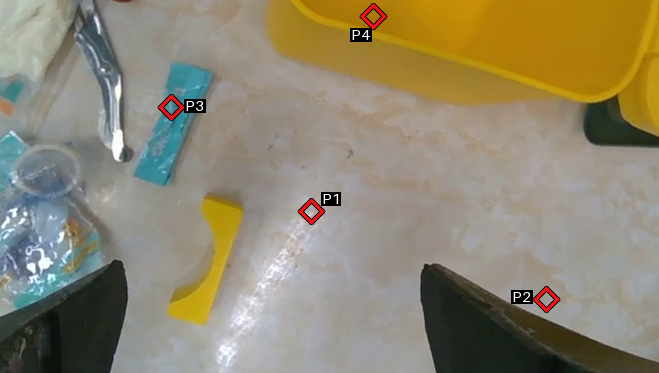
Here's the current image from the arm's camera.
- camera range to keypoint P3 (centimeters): 29
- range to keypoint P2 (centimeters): 37
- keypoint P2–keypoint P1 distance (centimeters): 19
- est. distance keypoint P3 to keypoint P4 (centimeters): 14
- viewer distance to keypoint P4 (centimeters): 31
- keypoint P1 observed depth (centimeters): 32
